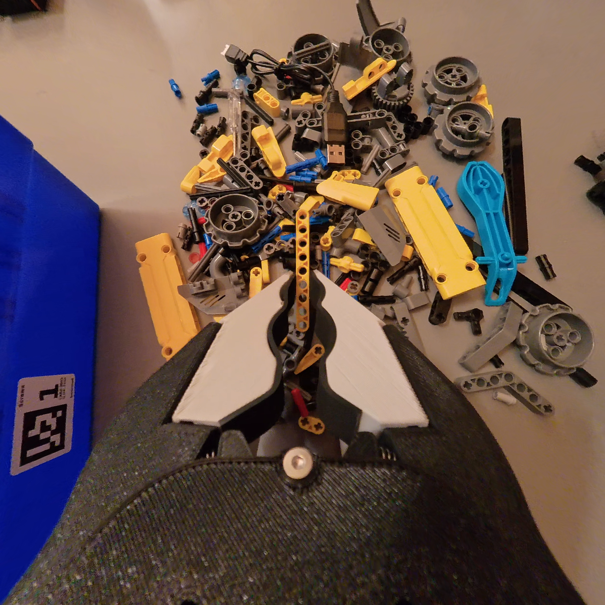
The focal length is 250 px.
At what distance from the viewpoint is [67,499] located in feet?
0.427

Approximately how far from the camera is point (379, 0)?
21.4 centimetres

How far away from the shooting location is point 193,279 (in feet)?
0.533

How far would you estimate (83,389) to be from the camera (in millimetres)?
148

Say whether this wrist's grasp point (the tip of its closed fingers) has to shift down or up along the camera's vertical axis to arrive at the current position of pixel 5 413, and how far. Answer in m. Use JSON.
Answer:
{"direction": "down", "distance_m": 0.061}

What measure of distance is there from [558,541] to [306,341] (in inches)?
6.63

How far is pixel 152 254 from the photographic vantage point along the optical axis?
16.6 cm

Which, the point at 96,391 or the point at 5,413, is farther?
the point at 96,391

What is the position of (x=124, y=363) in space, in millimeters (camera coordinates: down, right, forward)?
(38, -112, 161)

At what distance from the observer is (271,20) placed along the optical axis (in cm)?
21.4

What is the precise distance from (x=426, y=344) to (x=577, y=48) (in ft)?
0.870

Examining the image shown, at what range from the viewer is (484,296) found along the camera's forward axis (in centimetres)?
16.1

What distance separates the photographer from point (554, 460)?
0.464 ft

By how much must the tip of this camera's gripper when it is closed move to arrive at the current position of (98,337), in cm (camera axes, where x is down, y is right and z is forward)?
(3.7, -13.2, 1.2)

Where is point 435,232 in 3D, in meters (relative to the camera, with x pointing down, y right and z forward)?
(-0.043, 0.081, 0.156)

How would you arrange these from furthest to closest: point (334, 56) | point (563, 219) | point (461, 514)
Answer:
point (334, 56) > point (563, 219) > point (461, 514)

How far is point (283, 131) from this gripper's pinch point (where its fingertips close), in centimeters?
11.6

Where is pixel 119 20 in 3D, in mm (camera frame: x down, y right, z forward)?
(-244, -158, 220)

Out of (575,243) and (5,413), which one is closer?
(5,413)

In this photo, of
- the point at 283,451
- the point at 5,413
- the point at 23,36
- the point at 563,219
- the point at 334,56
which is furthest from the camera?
the point at 23,36

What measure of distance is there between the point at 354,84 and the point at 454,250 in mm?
139

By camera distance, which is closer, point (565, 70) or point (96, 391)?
point (96, 391)

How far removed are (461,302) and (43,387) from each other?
9.21 inches

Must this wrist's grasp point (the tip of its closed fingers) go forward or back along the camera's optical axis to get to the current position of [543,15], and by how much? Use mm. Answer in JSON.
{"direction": "forward", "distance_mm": 52}

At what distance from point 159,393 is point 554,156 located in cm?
27.5

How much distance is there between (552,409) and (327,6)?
34.0cm

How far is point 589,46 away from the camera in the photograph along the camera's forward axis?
197mm
